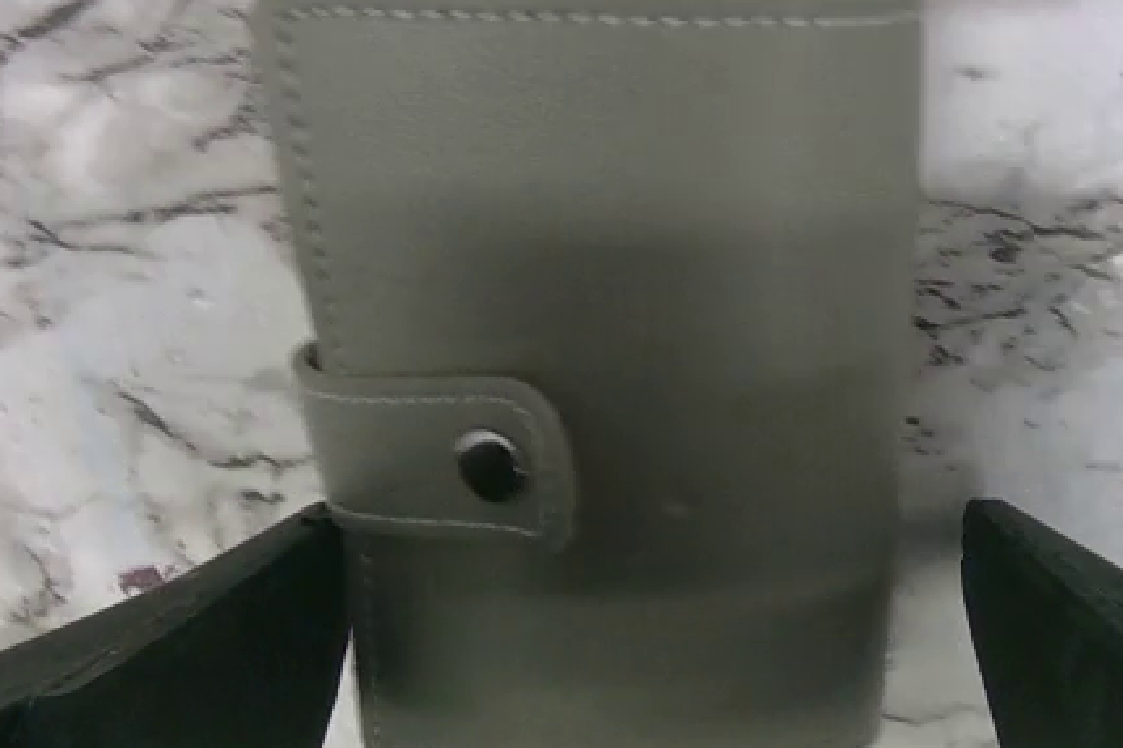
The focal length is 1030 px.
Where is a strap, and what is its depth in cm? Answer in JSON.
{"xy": [446, 459], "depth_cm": 12.0}
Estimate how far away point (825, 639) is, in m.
0.135
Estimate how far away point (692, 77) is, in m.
0.102
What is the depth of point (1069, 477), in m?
0.147
